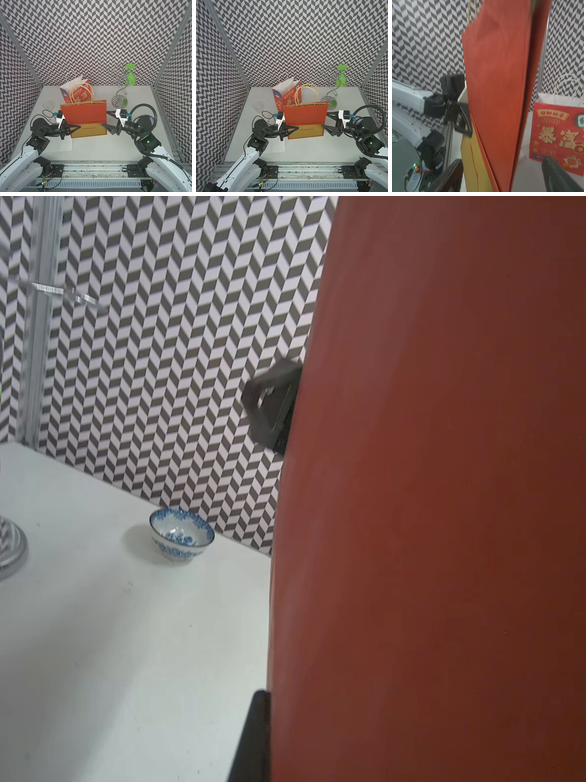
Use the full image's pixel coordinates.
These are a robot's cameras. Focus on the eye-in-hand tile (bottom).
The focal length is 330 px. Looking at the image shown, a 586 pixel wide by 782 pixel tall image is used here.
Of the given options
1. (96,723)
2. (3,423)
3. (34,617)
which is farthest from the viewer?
(3,423)

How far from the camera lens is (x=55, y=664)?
32.2cm

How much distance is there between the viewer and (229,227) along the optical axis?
63.7 centimetres

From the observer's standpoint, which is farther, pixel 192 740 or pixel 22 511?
pixel 22 511

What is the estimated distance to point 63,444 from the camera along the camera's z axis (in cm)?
75.2

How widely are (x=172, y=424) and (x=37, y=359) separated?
1.026ft

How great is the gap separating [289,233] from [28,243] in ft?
1.63

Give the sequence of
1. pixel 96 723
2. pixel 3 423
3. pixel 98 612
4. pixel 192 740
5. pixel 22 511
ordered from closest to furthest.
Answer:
pixel 96 723 → pixel 192 740 → pixel 98 612 → pixel 22 511 → pixel 3 423

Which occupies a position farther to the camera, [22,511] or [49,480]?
[49,480]

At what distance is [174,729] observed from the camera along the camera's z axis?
0.33 meters

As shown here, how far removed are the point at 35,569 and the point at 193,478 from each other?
39.7cm

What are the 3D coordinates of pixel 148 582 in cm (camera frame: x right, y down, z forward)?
(-22.8, 14.1, 48.9)

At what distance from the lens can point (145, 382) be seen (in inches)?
28.09

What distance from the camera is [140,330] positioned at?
2.245 feet

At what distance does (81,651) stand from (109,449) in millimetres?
523

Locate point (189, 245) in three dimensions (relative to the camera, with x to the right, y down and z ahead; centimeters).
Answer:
(-20.1, -43.5, 64.4)

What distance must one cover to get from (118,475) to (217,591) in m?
0.43

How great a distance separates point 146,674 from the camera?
1.193 ft

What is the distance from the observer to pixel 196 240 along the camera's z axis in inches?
25.26

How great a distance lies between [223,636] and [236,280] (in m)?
0.62

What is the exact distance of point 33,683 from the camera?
0.30 meters

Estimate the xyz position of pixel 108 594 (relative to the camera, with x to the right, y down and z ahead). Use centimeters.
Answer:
(-26.3, 14.3, 43.5)

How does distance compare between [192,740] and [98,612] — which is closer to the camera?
[192,740]
